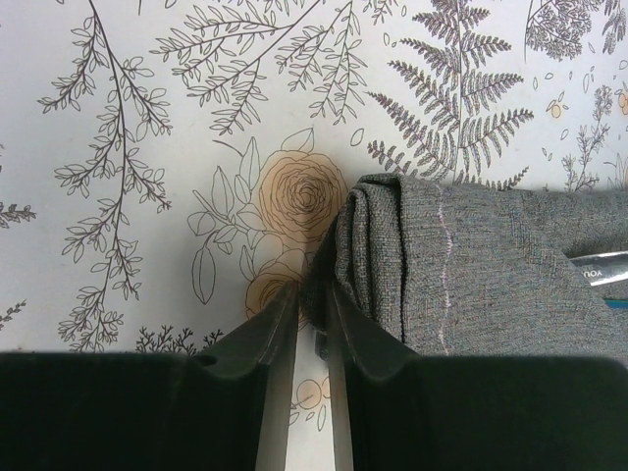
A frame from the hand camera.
Can you tell how far the surface at (495, 116) is from the camera (centimeters)? Number only. 19.4
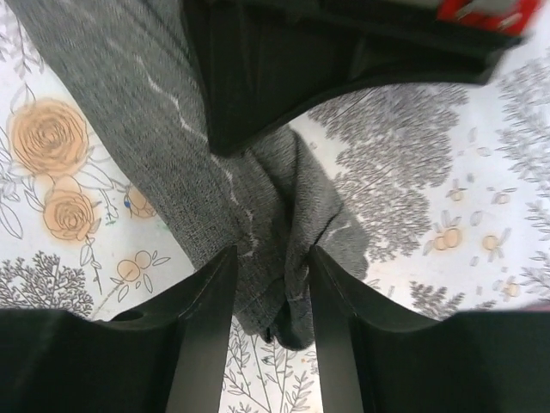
Can you tell how far the surface at (179, 57) is from the camera (centimeters)? Number only. 16.5
